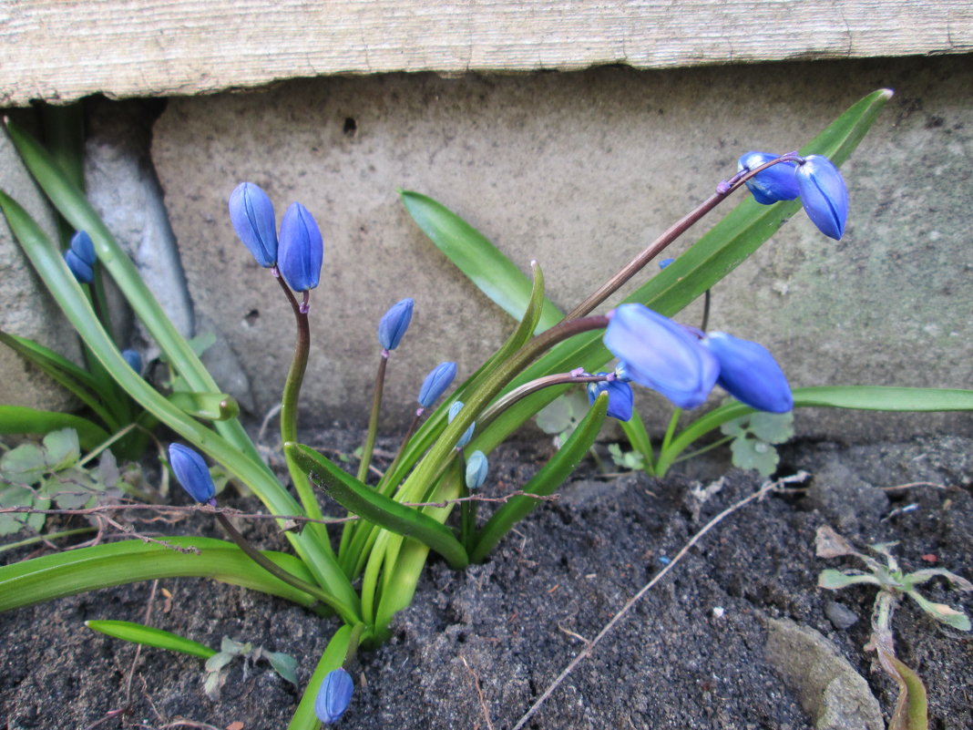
How wide do my fingers need to spread to hold the unopened flower bud @ (255, 222)?
Answer:
Around 0.7cm, I'd say.
How long does the narrow green leaf @ (377, 504) measure from end to end?
Answer:
Looks like 3.7cm.
How much jaw opening does the drooping blue flower @ (661, 354) require?
Answer:
Close to 0.9cm.
